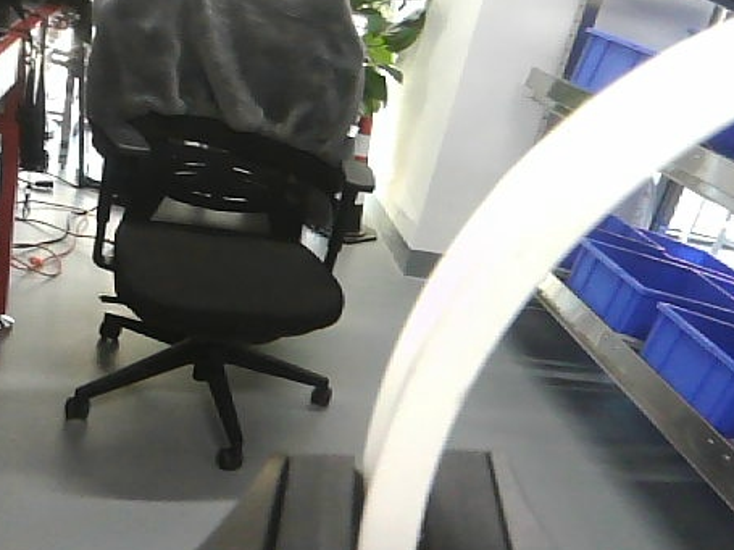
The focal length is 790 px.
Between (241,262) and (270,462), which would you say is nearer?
(270,462)

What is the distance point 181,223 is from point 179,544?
0.796m

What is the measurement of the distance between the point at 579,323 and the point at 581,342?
0.058m

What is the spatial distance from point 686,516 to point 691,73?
226.5 cm

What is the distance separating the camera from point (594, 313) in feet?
7.349

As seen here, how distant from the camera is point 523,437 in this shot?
7.382 ft

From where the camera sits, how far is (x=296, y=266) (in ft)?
6.298

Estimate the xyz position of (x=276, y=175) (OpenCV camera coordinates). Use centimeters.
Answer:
(-23.1, -25.5, 203.9)

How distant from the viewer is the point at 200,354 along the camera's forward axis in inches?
75.50

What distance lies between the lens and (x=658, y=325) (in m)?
2.026

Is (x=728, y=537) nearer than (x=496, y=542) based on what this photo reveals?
No

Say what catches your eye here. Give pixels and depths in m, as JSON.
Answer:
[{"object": "metal shelf", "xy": [681, 410], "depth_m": 1.855}, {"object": "PVC pipe", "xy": [570, 202], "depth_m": 0.080}]

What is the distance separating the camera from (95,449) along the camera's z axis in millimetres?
1738

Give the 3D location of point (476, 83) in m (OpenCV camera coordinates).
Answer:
(0.378, -0.665, 2.779)

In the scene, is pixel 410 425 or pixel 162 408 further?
pixel 162 408

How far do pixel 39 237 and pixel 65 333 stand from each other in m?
0.600

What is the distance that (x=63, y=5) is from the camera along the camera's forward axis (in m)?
2.195

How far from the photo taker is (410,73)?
3.219 metres
